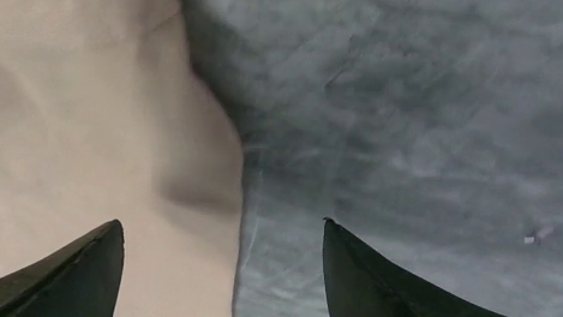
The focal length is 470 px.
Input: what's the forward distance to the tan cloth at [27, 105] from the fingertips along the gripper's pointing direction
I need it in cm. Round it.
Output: approx. 3cm
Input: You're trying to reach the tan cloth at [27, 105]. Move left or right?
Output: left
